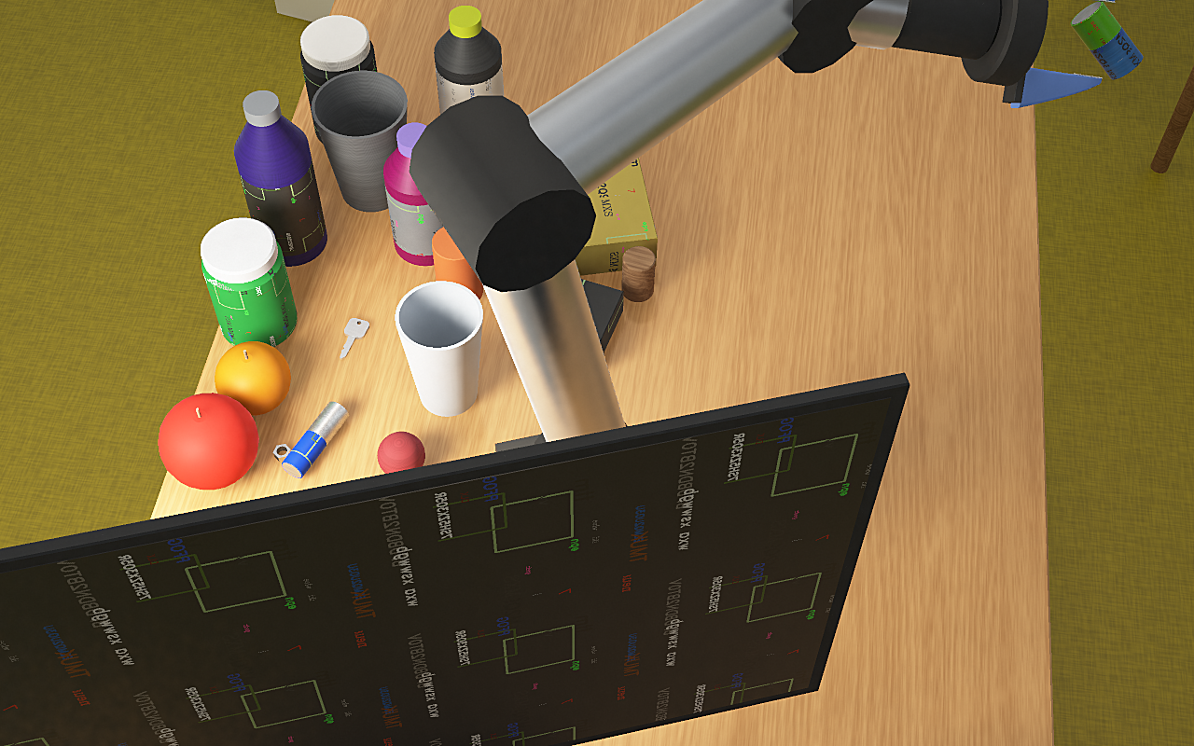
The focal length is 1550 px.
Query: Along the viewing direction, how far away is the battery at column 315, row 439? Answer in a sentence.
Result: The distance between the lens and the battery at column 315, row 439 is 130 centimetres.
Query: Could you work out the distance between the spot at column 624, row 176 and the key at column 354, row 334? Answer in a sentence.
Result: In the real scene, the spot at column 624, row 176 and the key at column 354, row 334 are separated by 29 centimetres, point to point.
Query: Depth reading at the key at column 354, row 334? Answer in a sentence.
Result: The distance between the lens and the key at column 354, row 334 is 138 centimetres.
